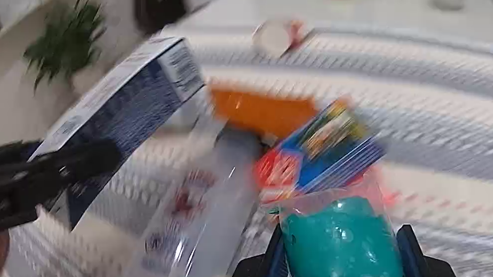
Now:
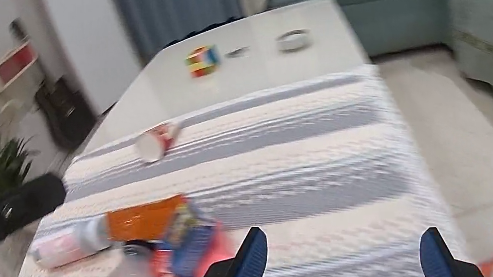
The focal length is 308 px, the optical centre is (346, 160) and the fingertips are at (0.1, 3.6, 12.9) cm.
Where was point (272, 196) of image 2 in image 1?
[423, 140]
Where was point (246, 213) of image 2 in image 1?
[393, 147]
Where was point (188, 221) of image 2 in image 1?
[346, 127]
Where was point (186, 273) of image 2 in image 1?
[313, 193]
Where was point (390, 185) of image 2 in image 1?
out of view
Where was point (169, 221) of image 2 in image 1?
[312, 118]
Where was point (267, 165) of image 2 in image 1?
[417, 106]
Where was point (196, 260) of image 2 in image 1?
[333, 180]
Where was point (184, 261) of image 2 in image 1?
[320, 175]
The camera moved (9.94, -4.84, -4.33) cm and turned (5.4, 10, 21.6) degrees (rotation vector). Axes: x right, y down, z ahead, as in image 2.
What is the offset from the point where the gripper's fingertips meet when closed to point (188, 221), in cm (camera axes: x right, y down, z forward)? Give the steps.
In image 1: (346, 127)
Lens distortion: too large to triangulate
Depth by eye ≈ 25.8 cm
Right of the camera ≈ -14.9 cm
Down from the camera ≈ 5.7 cm
From the fingertips = (right, down, depth) − fingertips = (-14.9, 5.7, 25.8) − (0.1, 3.6, 12.9) = (-15.0, 2.1, 12.9) cm
Would the fingertips close on that exact spot? no
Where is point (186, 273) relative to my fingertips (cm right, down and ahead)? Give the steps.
In image 1: (313, 193)
Lens distortion: too large to triangulate
Depth by eye ≈ 23.7 cm
Right of the camera ≈ -14.4 cm
Down from the camera ≈ 10.2 cm
From the fingertips = (right, down, depth) − fingertips = (-14.4, 10.2, 23.7) − (0.1, 3.6, 12.9) = (-14.5, 6.6, 10.8) cm
Would the fingertips close on that exact spot? no
